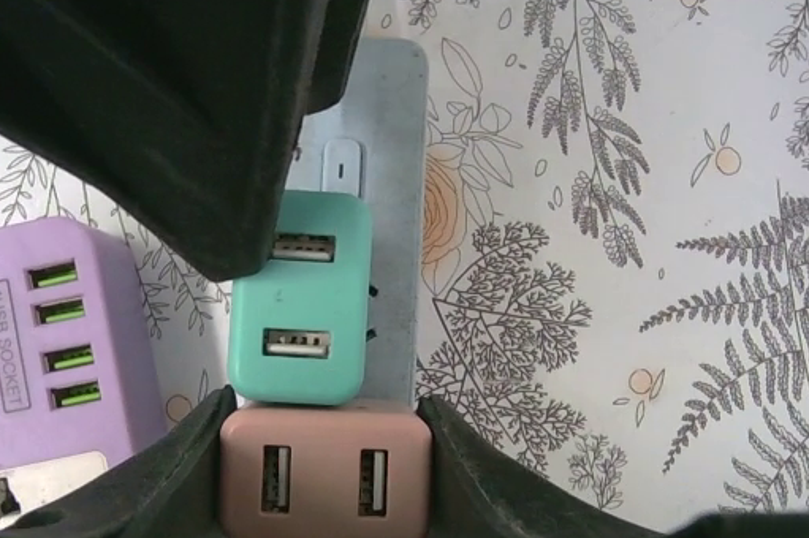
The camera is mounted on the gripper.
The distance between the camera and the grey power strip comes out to 16 cm.
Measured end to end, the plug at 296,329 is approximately 4 cm.
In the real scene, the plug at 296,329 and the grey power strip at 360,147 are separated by 7 cm, point to point.
